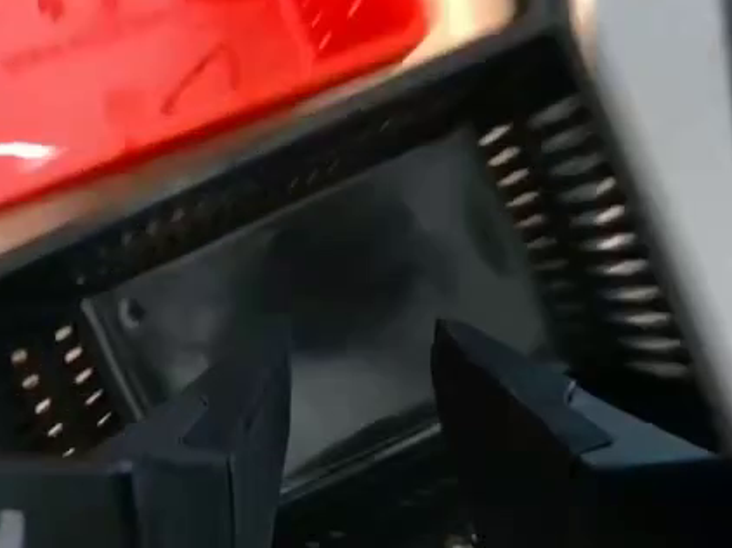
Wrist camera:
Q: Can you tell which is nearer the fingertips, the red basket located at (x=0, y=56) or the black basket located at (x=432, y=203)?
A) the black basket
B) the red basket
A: A)
